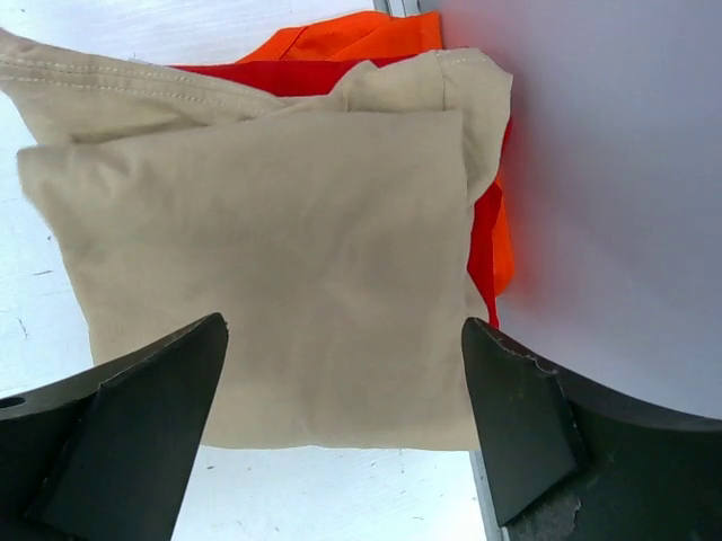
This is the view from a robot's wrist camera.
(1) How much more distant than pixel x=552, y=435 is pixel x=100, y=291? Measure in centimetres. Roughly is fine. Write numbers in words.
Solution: Fourteen centimetres
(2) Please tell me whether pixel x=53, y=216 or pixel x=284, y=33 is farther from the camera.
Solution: Pixel x=284, y=33
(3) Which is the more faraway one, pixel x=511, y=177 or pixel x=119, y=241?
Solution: Pixel x=511, y=177
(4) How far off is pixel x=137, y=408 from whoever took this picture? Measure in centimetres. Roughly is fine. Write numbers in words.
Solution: Nine centimetres
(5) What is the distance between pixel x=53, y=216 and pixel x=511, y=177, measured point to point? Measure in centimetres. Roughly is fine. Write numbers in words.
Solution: Twenty-five centimetres
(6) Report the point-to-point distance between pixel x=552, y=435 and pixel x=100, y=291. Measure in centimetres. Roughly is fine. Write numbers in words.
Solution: Twenty-two centimetres
